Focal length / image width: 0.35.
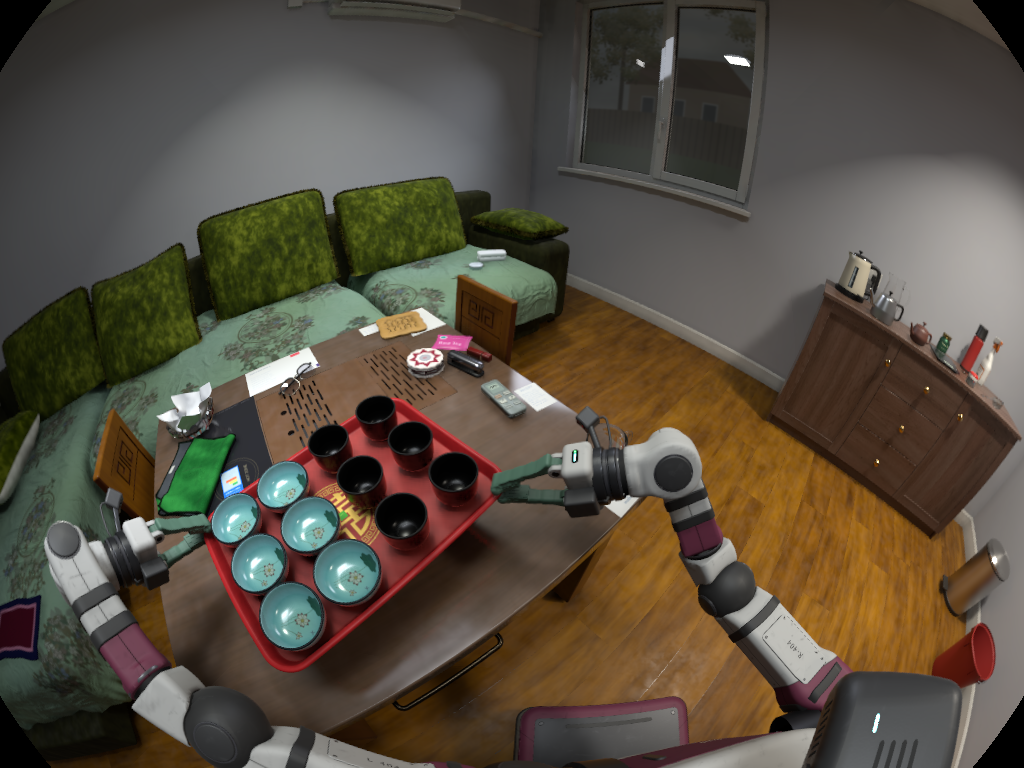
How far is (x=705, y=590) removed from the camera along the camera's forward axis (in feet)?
1.283

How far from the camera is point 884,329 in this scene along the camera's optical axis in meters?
0.973

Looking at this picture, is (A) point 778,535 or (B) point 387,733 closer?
(B) point 387,733

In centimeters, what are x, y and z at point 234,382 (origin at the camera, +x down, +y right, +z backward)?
(-0.4, -76.0, -78.8)

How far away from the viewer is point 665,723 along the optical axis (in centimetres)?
49.3

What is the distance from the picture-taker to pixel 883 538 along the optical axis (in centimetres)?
97.3

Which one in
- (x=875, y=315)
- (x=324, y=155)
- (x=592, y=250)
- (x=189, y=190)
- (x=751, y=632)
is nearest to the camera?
(x=751, y=632)

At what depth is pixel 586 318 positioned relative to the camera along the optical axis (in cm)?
247.1

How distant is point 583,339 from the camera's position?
2233mm

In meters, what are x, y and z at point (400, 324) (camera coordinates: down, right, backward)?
(-0.176, -0.330, -1.025)

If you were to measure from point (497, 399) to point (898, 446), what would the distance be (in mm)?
1971

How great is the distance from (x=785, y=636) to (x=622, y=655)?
0.715 meters

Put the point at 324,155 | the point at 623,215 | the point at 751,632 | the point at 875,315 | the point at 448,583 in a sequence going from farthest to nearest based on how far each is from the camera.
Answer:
the point at 623,215 → the point at 324,155 → the point at 875,315 → the point at 448,583 → the point at 751,632

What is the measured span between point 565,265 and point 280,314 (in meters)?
1.622

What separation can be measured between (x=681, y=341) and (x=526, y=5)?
9.648 feet

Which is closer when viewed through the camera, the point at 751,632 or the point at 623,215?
the point at 751,632

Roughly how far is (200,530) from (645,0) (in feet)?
10.633

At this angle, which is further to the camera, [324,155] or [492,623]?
[324,155]

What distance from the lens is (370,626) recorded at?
15.34 inches

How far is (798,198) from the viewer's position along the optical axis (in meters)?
1.352

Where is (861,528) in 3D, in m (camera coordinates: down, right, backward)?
(0.693, 1.675, -1.049)

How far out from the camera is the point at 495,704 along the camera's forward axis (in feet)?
2.323

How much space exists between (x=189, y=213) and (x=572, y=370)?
2.373 meters
